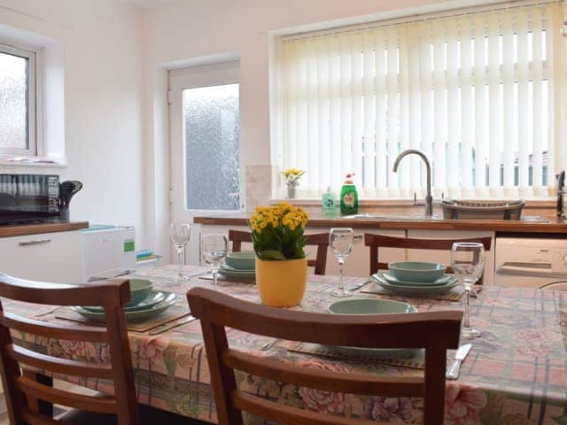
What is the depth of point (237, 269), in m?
1.71
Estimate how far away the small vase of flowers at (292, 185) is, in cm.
361.9
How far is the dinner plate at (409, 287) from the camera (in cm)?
136.2
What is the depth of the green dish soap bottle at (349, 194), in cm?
335.2
